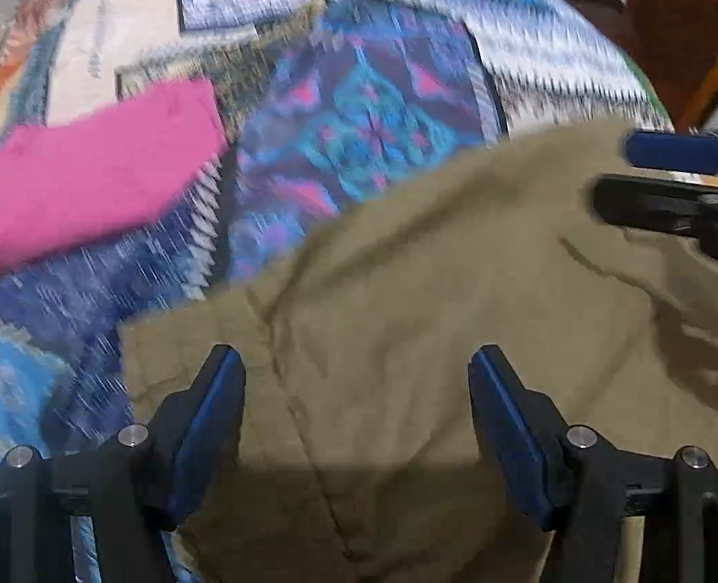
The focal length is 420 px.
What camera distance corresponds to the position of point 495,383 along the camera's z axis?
9.4 centimetres

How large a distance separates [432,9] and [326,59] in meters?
0.118

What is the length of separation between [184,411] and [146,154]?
241 mm

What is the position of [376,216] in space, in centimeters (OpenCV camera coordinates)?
(0.7, -3.2, 17.6)

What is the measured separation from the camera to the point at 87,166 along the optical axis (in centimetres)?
24.9

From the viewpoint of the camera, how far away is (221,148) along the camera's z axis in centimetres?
25.5

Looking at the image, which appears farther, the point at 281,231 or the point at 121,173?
the point at 121,173

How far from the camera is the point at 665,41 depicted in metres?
1.376

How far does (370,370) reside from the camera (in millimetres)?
140

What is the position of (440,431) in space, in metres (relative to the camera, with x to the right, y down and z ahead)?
(0.026, 0.045, 0.128)

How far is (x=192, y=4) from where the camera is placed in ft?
1.211

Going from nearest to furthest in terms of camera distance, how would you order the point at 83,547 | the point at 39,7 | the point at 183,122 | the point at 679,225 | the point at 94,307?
the point at 679,225 < the point at 83,547 < the point at 94,307 < the point at 183,122 < the point at 39,7

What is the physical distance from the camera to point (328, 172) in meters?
0.235

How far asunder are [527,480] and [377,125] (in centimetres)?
22.9

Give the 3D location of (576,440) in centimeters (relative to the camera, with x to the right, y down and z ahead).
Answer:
(4.4, 3.1, 7.3)

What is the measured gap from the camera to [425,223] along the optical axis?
0.174 m

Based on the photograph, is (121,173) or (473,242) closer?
(473,242)

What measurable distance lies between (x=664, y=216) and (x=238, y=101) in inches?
11.73

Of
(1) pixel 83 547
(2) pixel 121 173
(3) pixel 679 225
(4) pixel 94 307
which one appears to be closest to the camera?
(3) pixel 679 225

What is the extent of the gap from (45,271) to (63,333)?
0.147 ft

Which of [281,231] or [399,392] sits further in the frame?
[281,231]

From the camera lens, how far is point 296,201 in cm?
22.3
